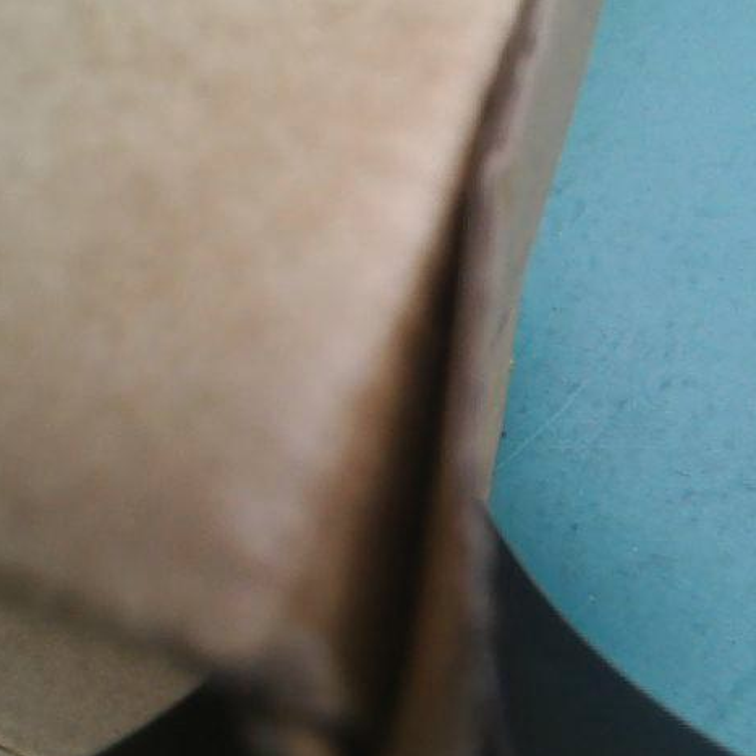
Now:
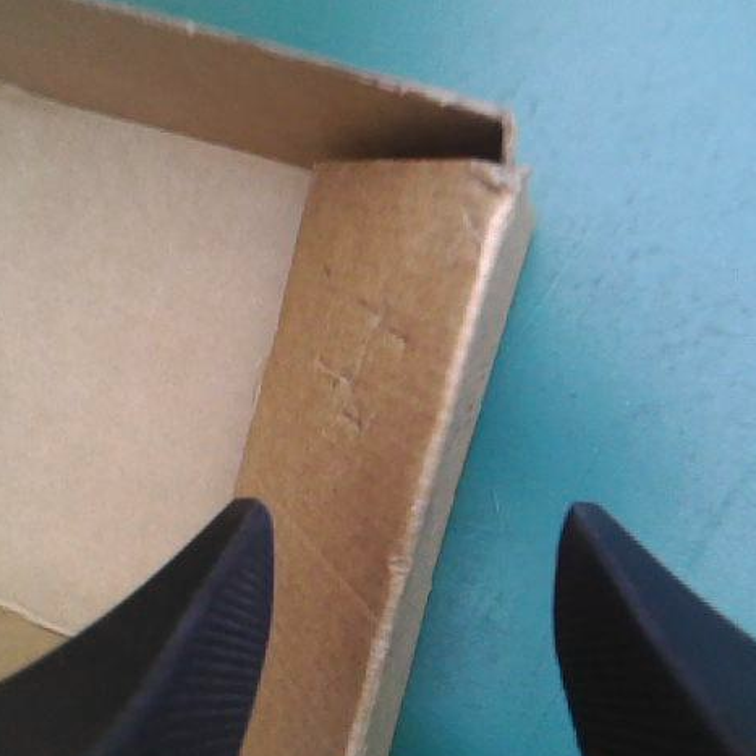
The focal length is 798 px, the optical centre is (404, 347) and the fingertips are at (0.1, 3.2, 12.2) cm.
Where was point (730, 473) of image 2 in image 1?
[744, 657]
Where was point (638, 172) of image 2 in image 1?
[683, 297]
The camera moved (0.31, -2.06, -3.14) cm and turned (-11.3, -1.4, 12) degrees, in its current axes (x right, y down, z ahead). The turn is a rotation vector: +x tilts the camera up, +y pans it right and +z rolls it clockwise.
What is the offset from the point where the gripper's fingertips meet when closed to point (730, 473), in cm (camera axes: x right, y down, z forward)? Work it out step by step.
Same point in image 1: (744, 657)
Lens distortion: small
Corrected for the turn = (744, 657) rotated by (11.3, 1.4, -12) degrees = (790, 415)
Disparity in x = 790 - 730 = 60 px
Pixels from centre = 790 - 404 = 386 px
Depth = (focal length · move right - pixels from centre · move ahead) / disparity = (798 · 0.31 - 386 · (-3.14)) / 60 = (247.38 - (-1212.04)) / 60 = 1459.42 / 60 = 24.3 cm
Right of the camera = (x - centre x) · depth / focal length = (730 - 404) · 24.3 / 798 = 9.9 cm
Down from the camera = (y - centre y) · depth / focal length = (473 - 347) · 24.3 / 798 = 3.8 cm
Offset = (right, down, depth) - fingertips = (9.9, 3.8, 24.3) - (0.1, 3.2, 12.2) = (9.8, 0.6, 12.1) cm
If I closed now, would that point be between the fingertips? no
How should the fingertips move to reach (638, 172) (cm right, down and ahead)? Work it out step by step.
Same point in image 1: (683, 297)
Lens distortion: small
Corrected for the turn = (683, 297) rotated by (11.3, 1.4, -12) degrees = (682, 72)
Disparity in y = 72 - 172 = -100 px
Pixels from centre = 72 - 347 = -275 px
Depth = (focal length · move down - pixels from centre · move ahead) / disparity = (798 · (-2.06) - (-275) · (-3.14)) / (-100) = (-1643.88 - 863.5) / (-100) = -2507.38 / (-100) = 25.1 cm
Right of the camera = (x - centre x) · depth / focal length = (638 - 404) · 25.1 / 798 = 7.4 cm
Down from the camera = (y - centre y) · depth / focal length = (172 - 347) · 25.1 / 798 = -5.5 cm
Offset = (right, down, depth) - fingertips = (7.4, -5.5, 25.1) - (0.1, 3.2, 12.2) = (7.3, -8.7, 12.9) cm
If I closed now, would that point be between the fingertips? no
